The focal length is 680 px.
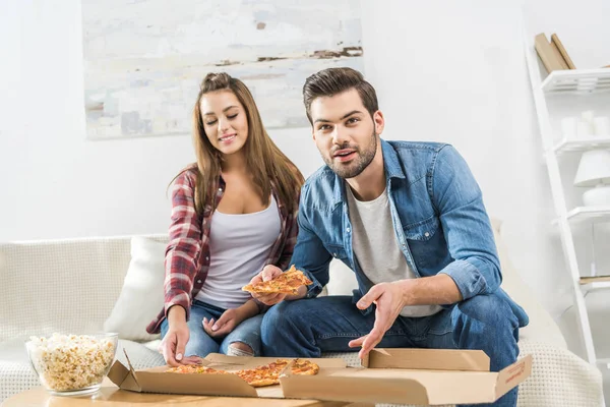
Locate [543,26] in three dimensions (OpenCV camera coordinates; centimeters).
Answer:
(99, -73, 280)

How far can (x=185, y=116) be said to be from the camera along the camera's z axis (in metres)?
2.88

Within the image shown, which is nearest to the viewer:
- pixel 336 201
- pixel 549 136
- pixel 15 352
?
pixel 336 201

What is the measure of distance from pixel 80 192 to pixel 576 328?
2141mm

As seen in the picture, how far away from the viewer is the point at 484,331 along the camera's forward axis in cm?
144

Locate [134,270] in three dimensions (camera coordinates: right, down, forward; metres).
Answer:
(-0.61, 0.24, 2.43)

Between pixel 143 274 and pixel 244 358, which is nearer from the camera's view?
pixel 244 358

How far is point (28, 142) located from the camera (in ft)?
9.78

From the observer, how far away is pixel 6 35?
3.03 meters

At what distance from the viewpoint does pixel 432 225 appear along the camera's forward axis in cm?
167

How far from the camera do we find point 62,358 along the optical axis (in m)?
1.27

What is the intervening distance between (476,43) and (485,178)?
22.4 inches

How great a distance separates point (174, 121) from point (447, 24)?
1224 mm

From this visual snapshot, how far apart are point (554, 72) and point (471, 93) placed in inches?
13.9

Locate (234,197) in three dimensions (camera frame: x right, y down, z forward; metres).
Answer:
(-0.22, -0.02, 2.13)

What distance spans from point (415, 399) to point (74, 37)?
8.25ft

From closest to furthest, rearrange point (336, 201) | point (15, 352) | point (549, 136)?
point (336, 201) → point (15, 352) → point (549, 136)

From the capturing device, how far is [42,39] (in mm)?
2998

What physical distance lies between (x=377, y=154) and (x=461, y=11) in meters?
1.35

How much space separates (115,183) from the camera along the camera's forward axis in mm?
2910

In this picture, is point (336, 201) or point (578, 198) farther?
point (578, 198)

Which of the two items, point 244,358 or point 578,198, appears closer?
point 244,358

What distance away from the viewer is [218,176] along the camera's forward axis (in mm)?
2135
